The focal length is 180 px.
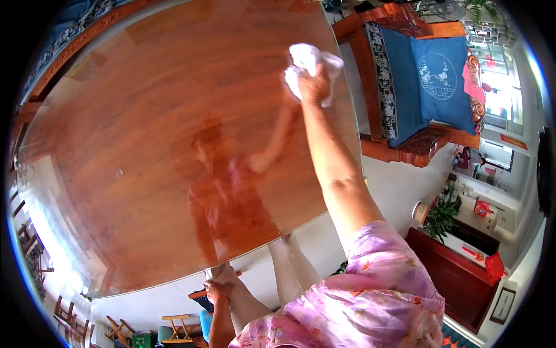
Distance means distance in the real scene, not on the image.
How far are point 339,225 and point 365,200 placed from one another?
61mm

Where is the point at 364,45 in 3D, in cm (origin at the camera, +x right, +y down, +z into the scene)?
(44.9, -67.9, 69.4)

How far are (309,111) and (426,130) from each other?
1239 mm

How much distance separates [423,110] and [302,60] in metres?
1.10

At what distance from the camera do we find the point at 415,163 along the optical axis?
2.505 feet

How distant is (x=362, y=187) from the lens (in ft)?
0.94

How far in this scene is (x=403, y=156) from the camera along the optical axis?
0.86 metres

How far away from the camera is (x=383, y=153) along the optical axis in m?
0.97

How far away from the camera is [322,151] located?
0.35m

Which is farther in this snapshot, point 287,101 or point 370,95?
point 370,95

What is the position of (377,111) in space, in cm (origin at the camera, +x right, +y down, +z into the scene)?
(54.9, -34.6, 86.2)

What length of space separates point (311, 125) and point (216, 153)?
24.3 centimetres

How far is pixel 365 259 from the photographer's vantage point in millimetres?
195

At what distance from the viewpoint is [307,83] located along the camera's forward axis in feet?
1.29

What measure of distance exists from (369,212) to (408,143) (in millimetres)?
977

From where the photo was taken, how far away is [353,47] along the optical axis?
77.9cm

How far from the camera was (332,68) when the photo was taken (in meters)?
0.42

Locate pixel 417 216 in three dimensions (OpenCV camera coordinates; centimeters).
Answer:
(224.0, 71.8, 220.5)

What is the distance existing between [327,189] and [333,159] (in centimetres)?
5.9
